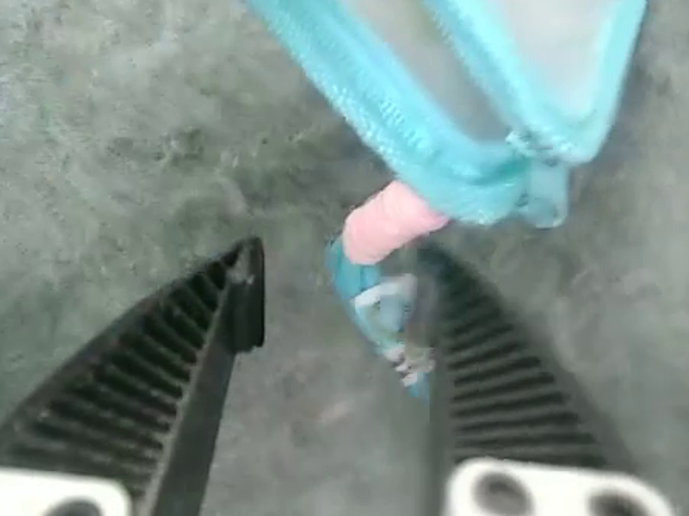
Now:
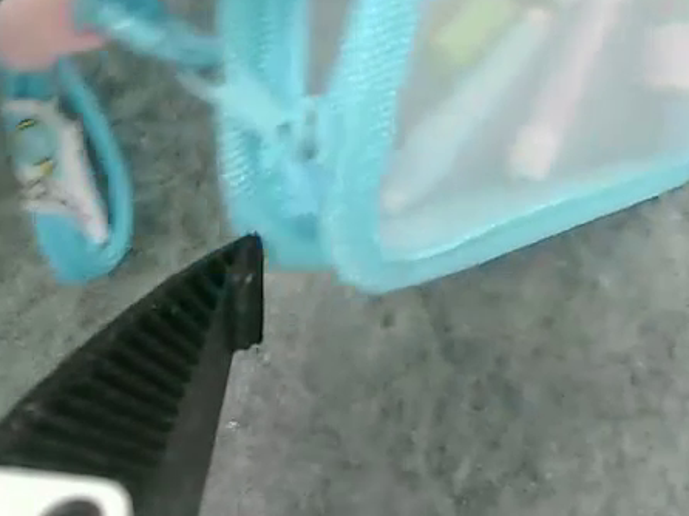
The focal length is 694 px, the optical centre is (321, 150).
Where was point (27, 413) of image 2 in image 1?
on the gripper
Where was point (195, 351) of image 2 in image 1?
on the gripper
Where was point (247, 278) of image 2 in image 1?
on the gripper
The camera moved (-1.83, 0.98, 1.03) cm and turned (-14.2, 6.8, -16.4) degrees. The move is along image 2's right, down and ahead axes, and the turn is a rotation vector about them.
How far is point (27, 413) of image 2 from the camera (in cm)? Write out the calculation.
In image 1: it moves with the camera, so can't triangulate
Depth by eye ≈ 8.0 cm
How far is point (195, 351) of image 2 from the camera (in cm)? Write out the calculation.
In image 1: it moves with the camera, so can't triangulate
Depth by eye ≈ 9.9 cm
